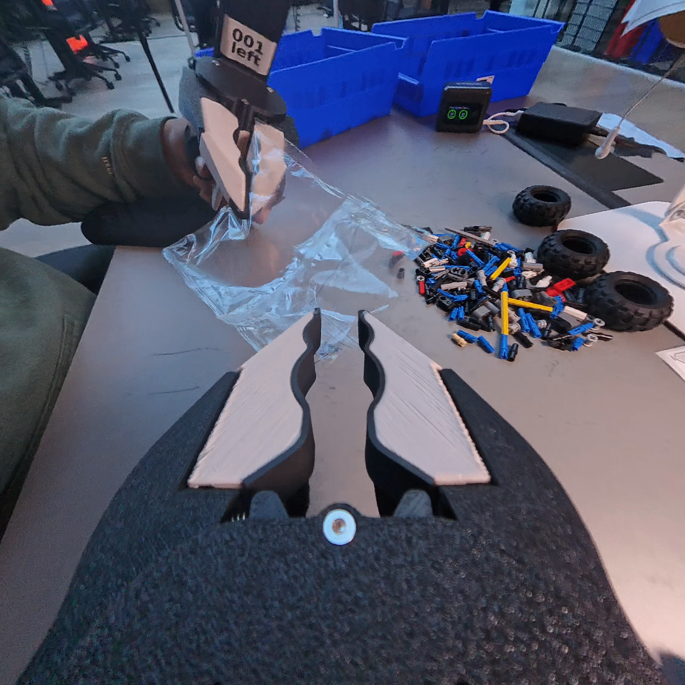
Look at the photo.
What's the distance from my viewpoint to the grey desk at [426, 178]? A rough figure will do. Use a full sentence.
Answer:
From the lens, the grey desk at [426, 178] is about 40 cm away.
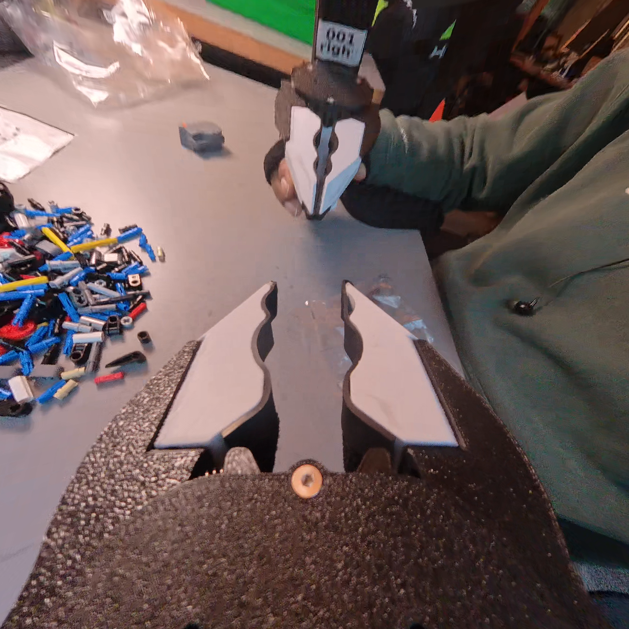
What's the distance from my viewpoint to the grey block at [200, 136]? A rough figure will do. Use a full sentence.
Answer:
From the lens, the grey block at [200, 136] is about 34 cm away.
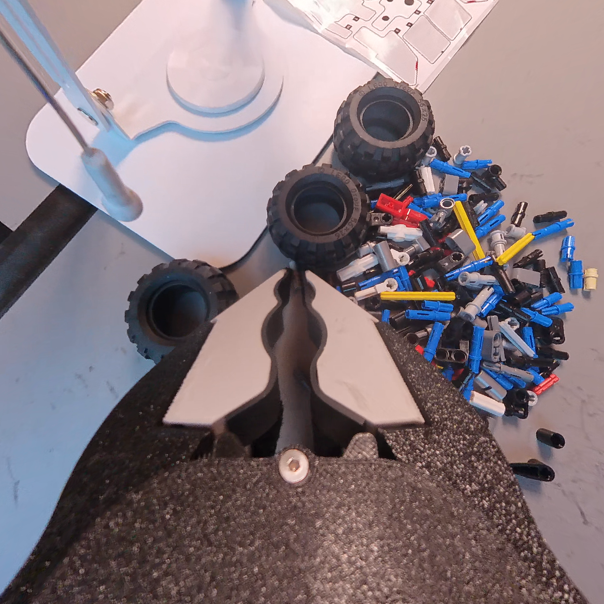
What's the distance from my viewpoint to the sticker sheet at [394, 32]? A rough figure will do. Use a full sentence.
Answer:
From the lens, the sticker sheet at [394, 32] is about 18 cm away.
